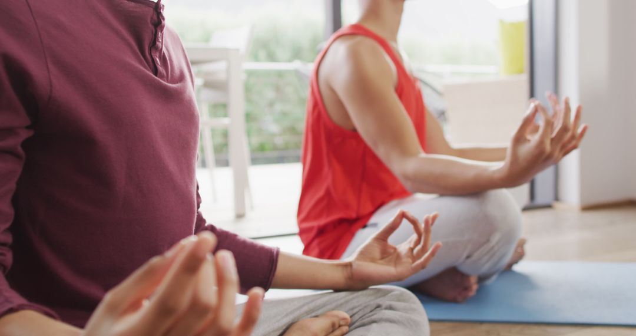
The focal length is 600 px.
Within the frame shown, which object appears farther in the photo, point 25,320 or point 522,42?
point 522,42

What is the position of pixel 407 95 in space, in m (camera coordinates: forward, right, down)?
(1.44, 0.22, -0.17)

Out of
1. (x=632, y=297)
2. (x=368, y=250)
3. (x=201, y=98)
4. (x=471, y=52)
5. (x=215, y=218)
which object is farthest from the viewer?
(x=471, y=52)

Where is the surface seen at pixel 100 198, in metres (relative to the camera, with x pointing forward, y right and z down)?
(0.62, -0.23, 0.03)

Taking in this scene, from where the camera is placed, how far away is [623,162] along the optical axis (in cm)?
309

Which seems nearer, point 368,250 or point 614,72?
point 368,250

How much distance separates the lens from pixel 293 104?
5.46 m

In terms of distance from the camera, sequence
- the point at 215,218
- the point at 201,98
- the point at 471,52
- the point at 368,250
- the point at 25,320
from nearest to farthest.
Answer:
the point at 25,320, the point at 368,250, the point at 215,218, the point at 201,98, the point at 471,52

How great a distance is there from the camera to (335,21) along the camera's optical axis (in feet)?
9.18

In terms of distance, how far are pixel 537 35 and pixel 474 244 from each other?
2109 mm

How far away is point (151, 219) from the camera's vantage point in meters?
0.66

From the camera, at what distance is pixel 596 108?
118 inches

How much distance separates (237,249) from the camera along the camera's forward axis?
2.79 feet

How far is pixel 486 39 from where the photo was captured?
17.2 feet

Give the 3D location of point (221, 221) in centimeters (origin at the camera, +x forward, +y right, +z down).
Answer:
(282, -46, 25)

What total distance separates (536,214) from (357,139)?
1.82 m

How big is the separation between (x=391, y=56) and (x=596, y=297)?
30.9 inches

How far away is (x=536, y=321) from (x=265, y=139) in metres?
4.47

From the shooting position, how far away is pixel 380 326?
2.64 ft

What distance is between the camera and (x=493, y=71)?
5.44 m

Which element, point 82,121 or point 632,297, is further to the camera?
point 632,297

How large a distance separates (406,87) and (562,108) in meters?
0.39

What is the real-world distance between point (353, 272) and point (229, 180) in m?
3.76
